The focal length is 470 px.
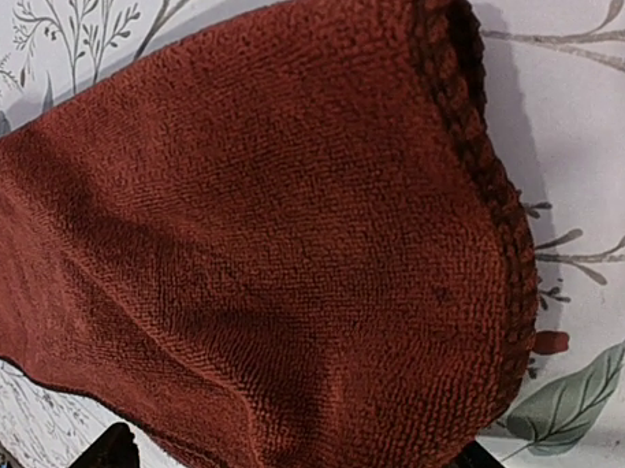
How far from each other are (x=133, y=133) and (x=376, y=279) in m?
0.075

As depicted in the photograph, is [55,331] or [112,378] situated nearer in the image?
[112,378]

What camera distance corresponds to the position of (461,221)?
7.9 cm

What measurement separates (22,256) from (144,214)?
0.126 m

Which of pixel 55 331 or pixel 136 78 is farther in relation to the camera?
pixel 55 331

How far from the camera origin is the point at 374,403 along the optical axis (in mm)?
89

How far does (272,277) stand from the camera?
0.107m

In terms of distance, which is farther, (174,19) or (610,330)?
(174,19)

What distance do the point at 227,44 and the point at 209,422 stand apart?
0.367 ft

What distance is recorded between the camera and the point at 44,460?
35.2cm

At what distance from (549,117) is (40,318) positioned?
0.767 ft

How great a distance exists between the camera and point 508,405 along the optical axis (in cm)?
8.4

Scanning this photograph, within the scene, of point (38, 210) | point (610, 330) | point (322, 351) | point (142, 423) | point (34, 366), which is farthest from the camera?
point (34, 366)

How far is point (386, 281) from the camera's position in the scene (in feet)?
0.300

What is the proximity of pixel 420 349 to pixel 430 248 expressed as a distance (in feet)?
0.065

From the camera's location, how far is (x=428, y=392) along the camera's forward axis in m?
0.085

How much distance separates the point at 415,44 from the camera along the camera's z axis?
66 mm

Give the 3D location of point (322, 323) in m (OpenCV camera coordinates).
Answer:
(0.002, 0.020, 0.101)

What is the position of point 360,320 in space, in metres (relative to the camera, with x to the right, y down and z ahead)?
(0.010, 0.018, 0.096)

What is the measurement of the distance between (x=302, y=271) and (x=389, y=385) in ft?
0.102

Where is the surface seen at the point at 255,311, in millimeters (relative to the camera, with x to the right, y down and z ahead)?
(-14, 19, 110)

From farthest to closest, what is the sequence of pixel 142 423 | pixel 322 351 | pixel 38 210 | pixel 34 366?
pixel 34 366 → pixel 142 423 → pixel 38 210 → pixel 322 351

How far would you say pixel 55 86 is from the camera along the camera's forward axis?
153 mm
